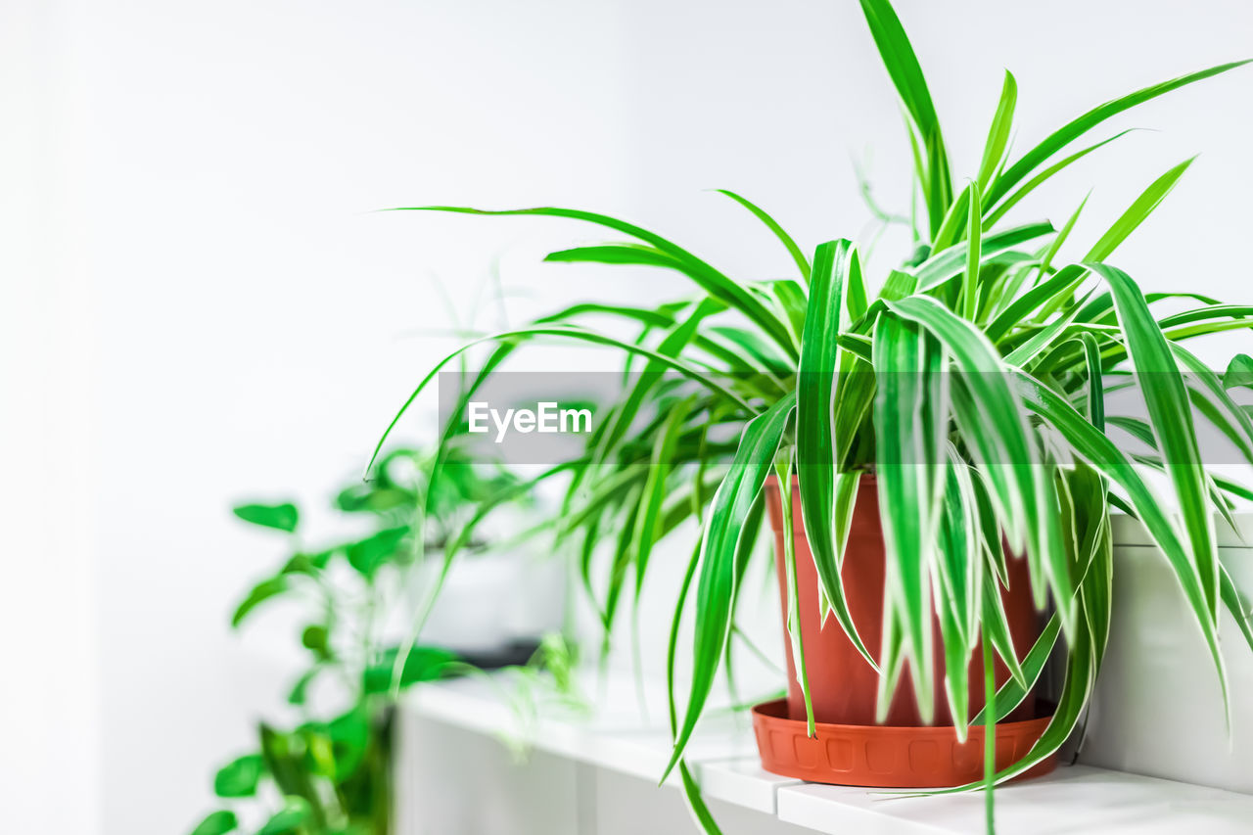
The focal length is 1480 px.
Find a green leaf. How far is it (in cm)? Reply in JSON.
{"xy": [822, 425], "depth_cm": 64.0}
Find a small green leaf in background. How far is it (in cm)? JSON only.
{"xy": [412, 669], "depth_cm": 100.3}
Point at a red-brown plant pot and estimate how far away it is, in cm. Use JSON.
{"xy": [858, 681], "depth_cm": 70.3}
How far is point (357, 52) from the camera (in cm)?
120.9
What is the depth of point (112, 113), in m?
1.151
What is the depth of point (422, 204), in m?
1.194
